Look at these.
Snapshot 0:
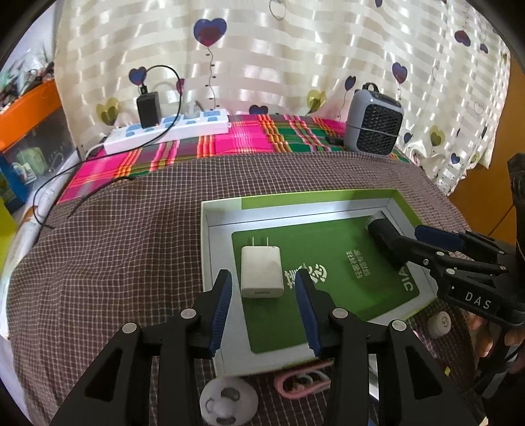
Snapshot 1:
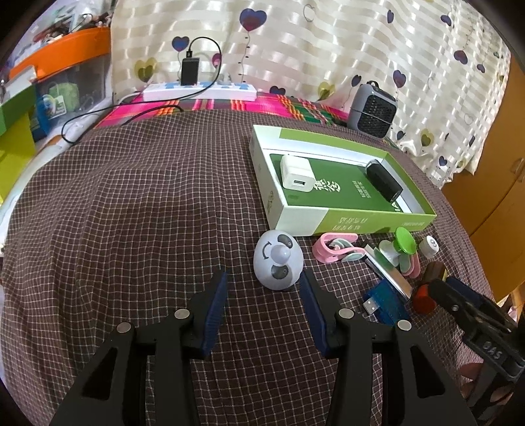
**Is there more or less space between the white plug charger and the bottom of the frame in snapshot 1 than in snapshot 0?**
More.

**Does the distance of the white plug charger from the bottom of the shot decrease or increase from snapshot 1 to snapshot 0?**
Decrease.

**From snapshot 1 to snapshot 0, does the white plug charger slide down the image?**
Yes.

